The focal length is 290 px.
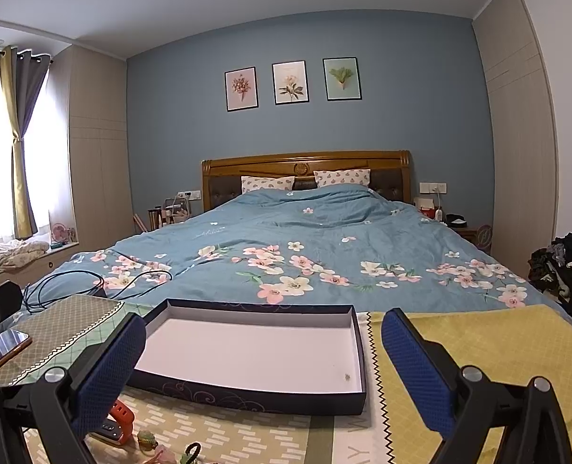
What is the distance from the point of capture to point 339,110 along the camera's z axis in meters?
2.300

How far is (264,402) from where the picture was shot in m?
0.244

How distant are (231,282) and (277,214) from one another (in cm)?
105.6

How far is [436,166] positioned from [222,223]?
1849 millimetres

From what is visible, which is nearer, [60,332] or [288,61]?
[60,332]

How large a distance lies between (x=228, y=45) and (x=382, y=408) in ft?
9.658

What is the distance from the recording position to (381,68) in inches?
84.45

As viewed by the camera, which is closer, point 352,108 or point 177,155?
point 352,108

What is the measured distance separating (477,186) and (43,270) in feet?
12.281

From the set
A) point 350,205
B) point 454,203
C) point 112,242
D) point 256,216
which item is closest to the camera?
point 256,216

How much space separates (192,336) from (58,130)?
268.5cm

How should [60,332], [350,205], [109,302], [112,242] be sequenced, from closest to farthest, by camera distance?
1. [60,332]
2. [109,302]
3. [350,205]
4. [112,242]

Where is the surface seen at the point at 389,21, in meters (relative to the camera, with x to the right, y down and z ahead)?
(0.993, -1.912, 2.018)

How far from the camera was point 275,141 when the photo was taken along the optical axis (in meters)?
2.460

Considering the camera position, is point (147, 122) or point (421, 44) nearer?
point (421, 44)

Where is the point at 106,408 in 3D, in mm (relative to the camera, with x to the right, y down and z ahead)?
(-53, 54, 63)

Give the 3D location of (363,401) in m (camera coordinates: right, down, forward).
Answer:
(0.075, 0.158, 0.232)

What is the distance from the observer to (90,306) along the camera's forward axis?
464 millimetres

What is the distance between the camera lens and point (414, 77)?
6.903 ft

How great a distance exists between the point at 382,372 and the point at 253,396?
0.154 metres

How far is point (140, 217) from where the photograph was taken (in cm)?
289.1

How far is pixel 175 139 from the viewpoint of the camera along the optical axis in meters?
2.630

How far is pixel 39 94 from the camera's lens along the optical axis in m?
1.760
